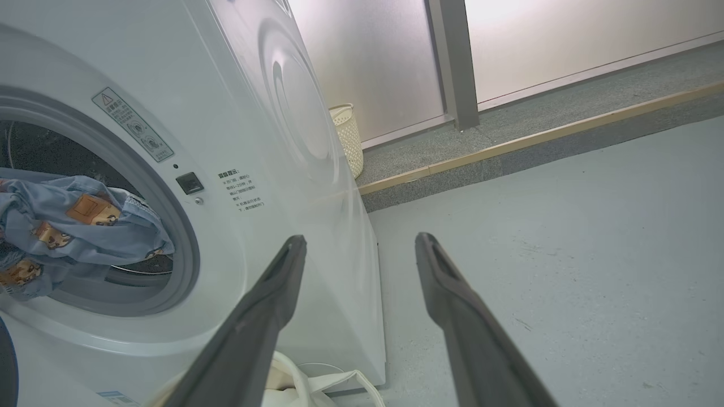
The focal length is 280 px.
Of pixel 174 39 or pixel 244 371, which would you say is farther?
pixel 174 39

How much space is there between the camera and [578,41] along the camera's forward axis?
3.388 ft

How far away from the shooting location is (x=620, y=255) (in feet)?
1.882

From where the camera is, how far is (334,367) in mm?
444

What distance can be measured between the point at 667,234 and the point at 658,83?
0.693 meters

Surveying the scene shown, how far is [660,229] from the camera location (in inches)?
23.14

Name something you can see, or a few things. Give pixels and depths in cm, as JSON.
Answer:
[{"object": "garment", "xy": [73, 225], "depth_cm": 29.1}, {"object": "woven bin", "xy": [348, 135], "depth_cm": 95.4}]

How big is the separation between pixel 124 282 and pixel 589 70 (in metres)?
1.588

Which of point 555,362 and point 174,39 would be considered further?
point 555,362

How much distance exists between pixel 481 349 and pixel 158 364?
1.946 ft

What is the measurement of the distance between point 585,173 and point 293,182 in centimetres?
90.8

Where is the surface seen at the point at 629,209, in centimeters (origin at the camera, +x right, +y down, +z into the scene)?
(66.1, 1.9, 66.4)

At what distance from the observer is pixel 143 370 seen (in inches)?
18.64

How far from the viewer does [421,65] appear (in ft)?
3.491

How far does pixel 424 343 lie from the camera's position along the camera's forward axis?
55.8 cm

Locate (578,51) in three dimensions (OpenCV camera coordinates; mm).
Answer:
(850, -584, 1051)

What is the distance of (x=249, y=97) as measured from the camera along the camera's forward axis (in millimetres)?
276
